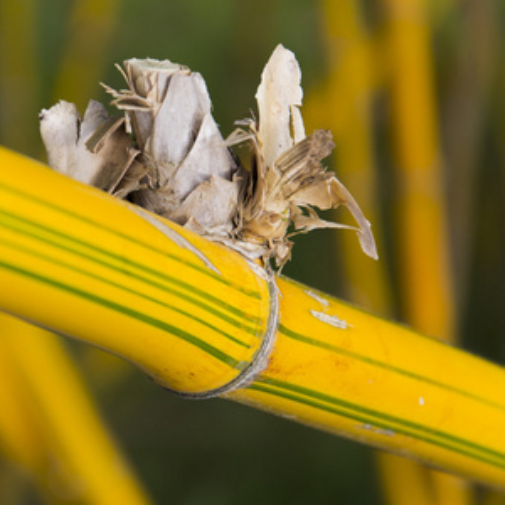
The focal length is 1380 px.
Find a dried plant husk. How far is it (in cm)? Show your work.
Location: (202, 160)
Edges: (44, 113), (367, 221)
Size in pixels = √((367 − 44)² + (221 − 113)²) = 341 px
True size ≈ 6.0 cm
Distance from the camera = focal length × true size / size in pixels = 1380 × 6.0 / 341 = 24.3 cm
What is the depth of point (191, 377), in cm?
24.2
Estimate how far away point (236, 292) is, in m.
0.239
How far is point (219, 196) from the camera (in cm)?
24.4
